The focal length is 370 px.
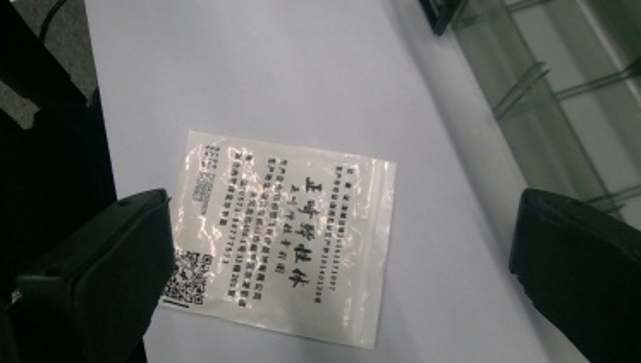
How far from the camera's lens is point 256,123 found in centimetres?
17.3

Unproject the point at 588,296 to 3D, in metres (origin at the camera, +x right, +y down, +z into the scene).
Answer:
(0.047, 0.020, 0.067)

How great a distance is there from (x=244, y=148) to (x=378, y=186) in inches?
2.44

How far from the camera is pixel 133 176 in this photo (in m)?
0.169

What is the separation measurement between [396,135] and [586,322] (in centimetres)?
11.2

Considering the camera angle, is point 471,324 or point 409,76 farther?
point 409,76

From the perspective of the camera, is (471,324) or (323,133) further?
(323,133)

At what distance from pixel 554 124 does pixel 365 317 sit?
97 millimetres

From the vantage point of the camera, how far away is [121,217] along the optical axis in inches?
2.90

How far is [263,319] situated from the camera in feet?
0.494

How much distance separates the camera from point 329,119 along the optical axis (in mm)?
172

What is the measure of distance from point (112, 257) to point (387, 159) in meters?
0.124

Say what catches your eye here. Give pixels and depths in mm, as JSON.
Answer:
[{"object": "bag", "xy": [287, 231], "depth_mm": 157}]

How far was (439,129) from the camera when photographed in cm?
16.8

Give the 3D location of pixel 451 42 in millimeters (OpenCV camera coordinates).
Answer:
(62, -66, 178)

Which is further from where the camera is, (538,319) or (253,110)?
(253,110)

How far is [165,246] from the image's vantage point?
8.3 centimetres

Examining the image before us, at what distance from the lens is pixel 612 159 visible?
16.0 cm
